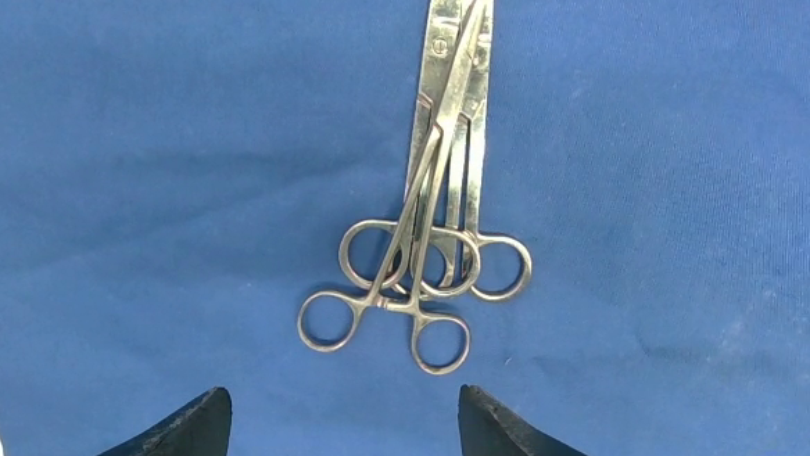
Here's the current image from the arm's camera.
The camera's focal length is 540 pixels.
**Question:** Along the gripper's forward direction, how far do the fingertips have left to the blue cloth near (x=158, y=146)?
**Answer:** 9.1cm.

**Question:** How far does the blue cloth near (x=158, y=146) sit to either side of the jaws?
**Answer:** 6.9cm to the left.

